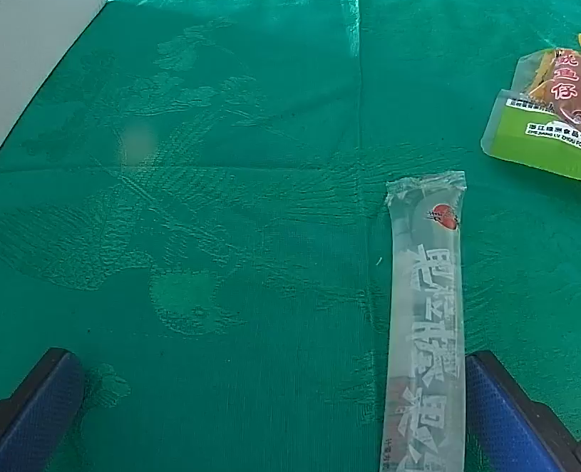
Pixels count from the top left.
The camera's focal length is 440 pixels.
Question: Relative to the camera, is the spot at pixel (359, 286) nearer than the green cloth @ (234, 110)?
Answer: Yes

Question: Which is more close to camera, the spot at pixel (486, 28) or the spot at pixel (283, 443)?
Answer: The spot at pixel (283, 443)

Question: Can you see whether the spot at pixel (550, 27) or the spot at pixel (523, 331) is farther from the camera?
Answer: The spot at pixel (550, 27)

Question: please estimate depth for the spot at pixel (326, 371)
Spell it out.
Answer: Eleven centimetres

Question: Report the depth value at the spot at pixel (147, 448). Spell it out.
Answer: Ten centimetres

